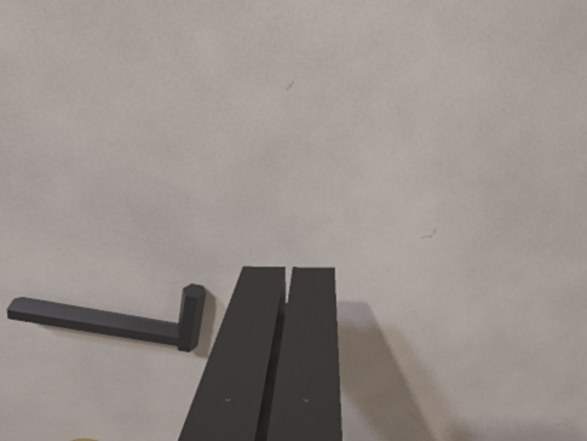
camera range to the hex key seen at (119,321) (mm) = 143
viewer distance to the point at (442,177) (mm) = 117
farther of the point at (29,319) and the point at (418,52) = point at (29,319)
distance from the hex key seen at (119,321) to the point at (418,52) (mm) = 139
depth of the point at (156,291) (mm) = 143
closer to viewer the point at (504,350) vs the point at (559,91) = point at (559,91)
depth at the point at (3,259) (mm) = 140
